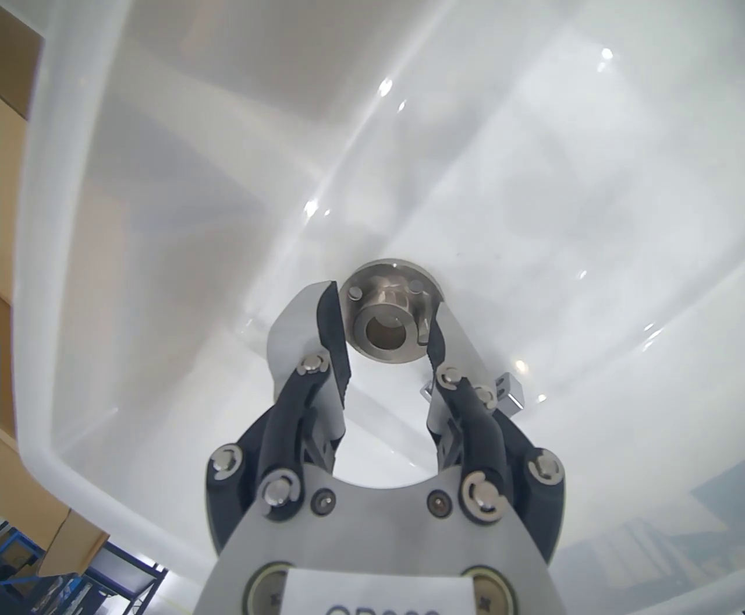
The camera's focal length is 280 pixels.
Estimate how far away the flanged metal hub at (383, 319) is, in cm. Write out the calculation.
Real size ≈ 4.9 cm
Edge pixels: (371, 358), (402, 261)
Size in the image = sqrt((402 - 371)^2 + (358 - 261)^2) = 102 px
Distance = focal length * real size / size in the image = 280 * 4.9 / 102 = 13.5 cm
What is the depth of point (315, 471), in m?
0.07
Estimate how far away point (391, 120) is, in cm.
10.7
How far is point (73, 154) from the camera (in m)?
0.13
